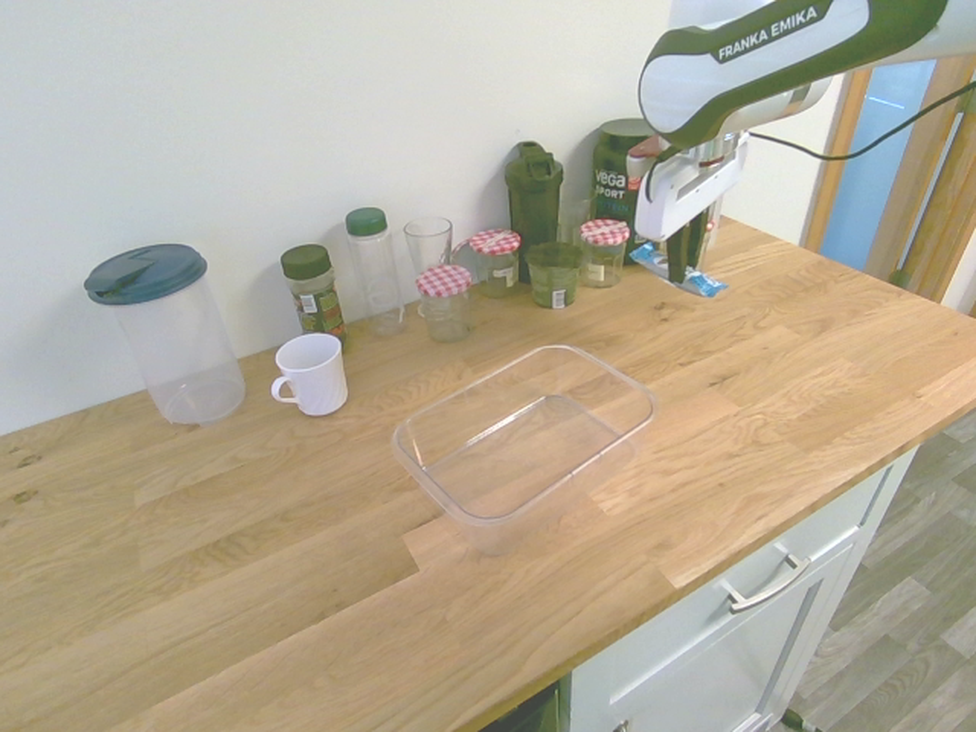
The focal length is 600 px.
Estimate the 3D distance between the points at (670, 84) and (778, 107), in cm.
11.2
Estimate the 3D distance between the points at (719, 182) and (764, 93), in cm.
28.6
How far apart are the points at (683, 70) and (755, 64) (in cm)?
6.9
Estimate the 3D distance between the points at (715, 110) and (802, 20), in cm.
9.6
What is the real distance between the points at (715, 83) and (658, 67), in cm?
6.4
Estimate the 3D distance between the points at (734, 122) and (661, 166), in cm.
11.6
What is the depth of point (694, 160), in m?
0.68
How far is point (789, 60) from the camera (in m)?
0.43
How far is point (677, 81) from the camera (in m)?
0.52
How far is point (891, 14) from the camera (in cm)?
37.0
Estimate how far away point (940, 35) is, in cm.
37.1
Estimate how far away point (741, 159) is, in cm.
75.7
